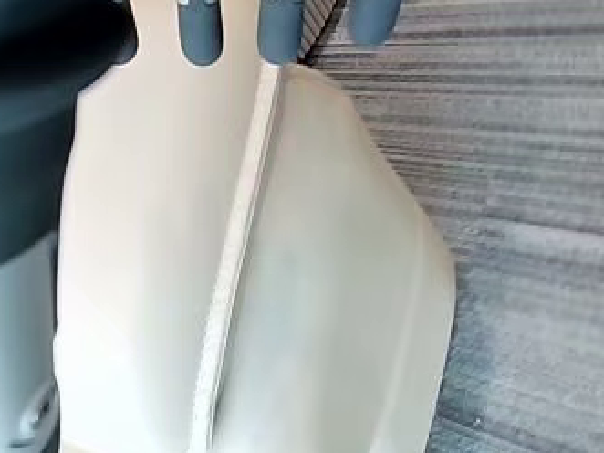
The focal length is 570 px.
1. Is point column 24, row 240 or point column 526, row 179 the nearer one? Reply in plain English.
That's point column 24, row 240.
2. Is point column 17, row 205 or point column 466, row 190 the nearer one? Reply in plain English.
That's point column 17, row 205.
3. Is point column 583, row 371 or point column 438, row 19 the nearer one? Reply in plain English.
That's point column 583, row 371.
